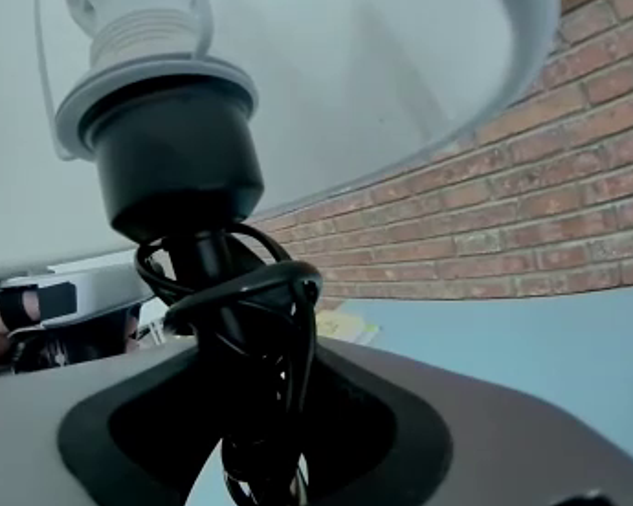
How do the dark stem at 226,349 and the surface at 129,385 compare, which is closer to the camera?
I'd say the surface at 129,385.
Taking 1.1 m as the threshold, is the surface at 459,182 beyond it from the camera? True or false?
false
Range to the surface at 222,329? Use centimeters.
Its depth is about 8.6 cm.
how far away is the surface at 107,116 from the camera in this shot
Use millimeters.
About 68 mm from the camera.
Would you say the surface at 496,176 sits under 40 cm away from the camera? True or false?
false
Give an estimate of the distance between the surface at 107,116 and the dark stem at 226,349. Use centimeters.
Somewhere around 8.9 cm.
